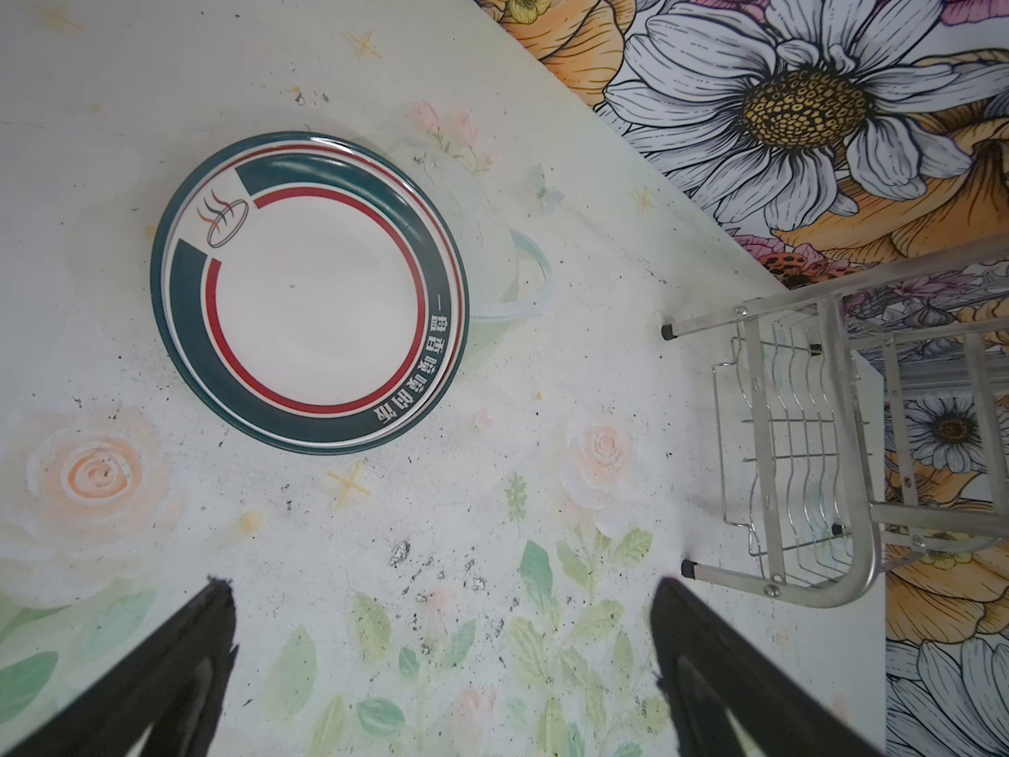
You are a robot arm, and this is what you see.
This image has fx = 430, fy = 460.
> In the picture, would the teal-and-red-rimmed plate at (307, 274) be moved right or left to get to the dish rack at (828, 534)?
Right.
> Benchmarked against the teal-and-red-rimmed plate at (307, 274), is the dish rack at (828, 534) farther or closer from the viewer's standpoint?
Farther.
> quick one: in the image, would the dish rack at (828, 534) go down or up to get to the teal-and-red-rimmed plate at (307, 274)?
Up.
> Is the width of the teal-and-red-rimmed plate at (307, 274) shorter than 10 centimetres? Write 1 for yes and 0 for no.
0
